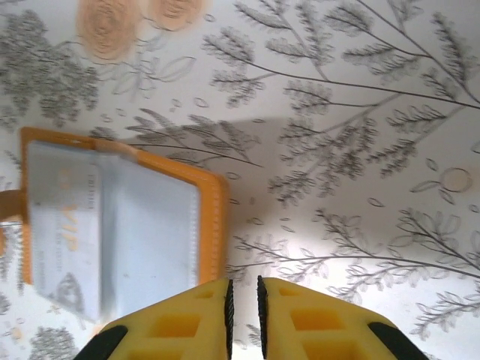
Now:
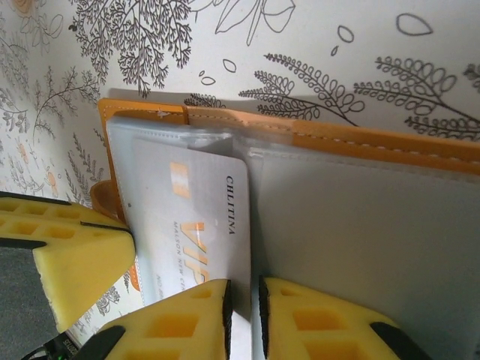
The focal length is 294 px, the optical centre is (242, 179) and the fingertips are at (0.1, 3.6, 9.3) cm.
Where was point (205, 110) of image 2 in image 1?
[105, 140]
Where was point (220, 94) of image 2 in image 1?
[115, 127]
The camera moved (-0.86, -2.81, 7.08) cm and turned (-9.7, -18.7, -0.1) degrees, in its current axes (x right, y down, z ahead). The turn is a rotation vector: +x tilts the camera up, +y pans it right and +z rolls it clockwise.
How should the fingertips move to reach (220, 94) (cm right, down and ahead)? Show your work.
In image 1: (115, 127)
Lens distortion: small
With the camera's turn undone = (115, 127) rotated by (9.7, 18.7, 0.1) degrees = (215, 80)
Parallax in y = 80 − 94 = -14 px
Pixels from centre = 80 − 179 = -99 px
Depth = (focal length × move down − pixels from centre × move ahead) ÷ parallax = (294 × (-2.81) − (-99) × 7.08) ÷ (-14) = (-826.14 − (-700.92)) ÷ (-14) = -125.22 ÷ (-14) = 8.9 cm
Right of the camera = (x − centre x) × depth ÷ focal length = (220 − 242) × 8.9 ÷ 294 = -0.7 cm
Down from the camera = (y − centre y) × depth ÷ focal length = (94 − 179) × 8.9 ÷ 294 = -2.6 cm
From the fingertips = (right, down, depth) − fingertips = (-0.7, -2.6, 8.9) − (0.1, 3.6, 9.3) = (-0.8, -6.2, -0.4) cm
Between the fingers? no
